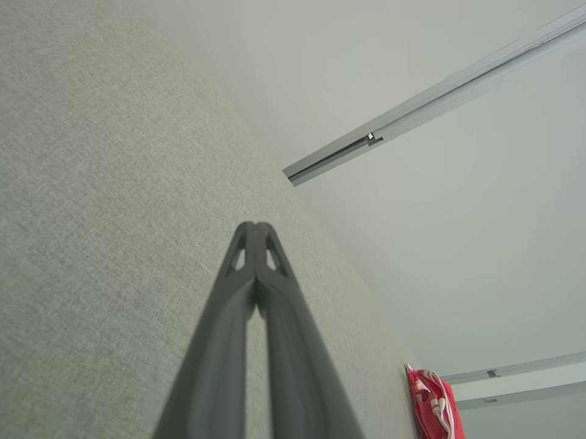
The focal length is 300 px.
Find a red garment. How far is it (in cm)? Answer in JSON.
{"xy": [437, 418], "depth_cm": 44.3}
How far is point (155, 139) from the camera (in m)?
0.25
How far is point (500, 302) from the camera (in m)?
0.93
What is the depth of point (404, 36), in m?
0.60
